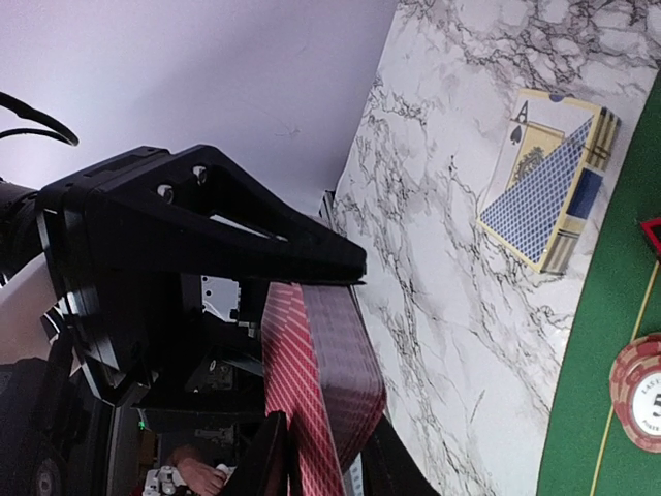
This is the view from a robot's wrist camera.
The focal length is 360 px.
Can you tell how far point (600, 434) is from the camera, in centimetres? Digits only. 11.7
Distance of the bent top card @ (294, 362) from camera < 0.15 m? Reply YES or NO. YES
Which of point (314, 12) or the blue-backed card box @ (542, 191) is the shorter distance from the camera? blue-backed card box @ (542, 191)
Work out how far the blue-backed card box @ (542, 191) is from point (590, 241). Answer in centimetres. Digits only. 3.7
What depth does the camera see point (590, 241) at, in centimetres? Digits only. 14.6
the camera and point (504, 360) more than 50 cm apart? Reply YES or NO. NO
